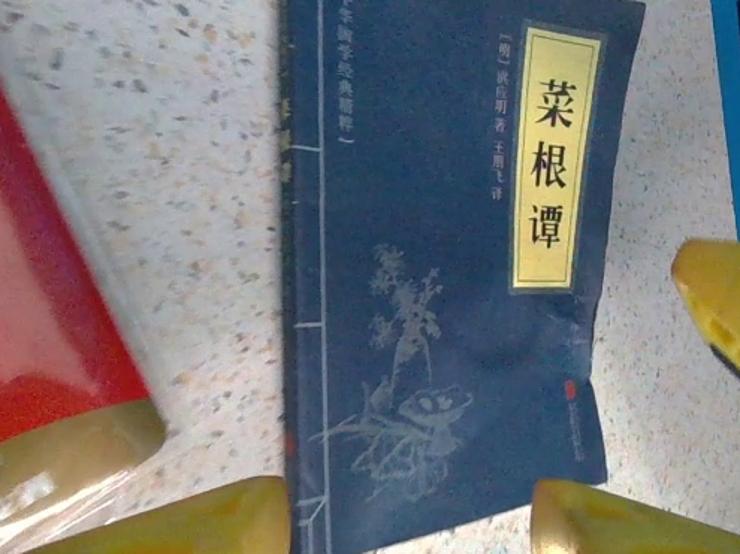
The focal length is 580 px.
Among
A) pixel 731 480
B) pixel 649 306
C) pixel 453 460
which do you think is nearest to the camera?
pixel 453 460

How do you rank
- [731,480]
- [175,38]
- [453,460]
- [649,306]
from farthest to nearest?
[731,480] → [649,306] → [453,460] → [175,38]

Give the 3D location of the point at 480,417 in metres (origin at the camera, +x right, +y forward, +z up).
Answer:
(0.038, 0.197, -0.048)

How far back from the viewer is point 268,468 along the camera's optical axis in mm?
163

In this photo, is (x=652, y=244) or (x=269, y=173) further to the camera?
(x=652, y=244)

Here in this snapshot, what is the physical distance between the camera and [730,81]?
383 mm

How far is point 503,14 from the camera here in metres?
0.197

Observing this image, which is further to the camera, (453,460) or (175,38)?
(453,460)

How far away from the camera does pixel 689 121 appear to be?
0.331 meters

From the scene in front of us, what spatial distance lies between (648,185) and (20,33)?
0.915 ft

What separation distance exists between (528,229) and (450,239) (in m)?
0.036

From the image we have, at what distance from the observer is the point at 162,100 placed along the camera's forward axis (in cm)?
15.0

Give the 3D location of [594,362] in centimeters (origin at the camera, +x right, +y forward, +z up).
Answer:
(10.4, 26.3, -3.9)

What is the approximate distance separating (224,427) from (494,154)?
12.4 cm

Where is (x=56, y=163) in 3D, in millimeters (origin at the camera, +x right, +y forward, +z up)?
(-70, 135, 25)

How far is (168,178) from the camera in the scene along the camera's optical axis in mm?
150

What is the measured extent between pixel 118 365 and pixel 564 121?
168 millimetres

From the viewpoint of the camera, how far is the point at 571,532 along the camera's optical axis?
7.0cm

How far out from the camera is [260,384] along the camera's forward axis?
0.163 metres

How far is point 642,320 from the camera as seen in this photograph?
0.954ft

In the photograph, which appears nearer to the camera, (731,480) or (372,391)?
(372,391)

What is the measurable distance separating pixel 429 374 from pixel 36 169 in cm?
12.0

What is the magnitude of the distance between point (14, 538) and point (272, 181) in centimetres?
10.5
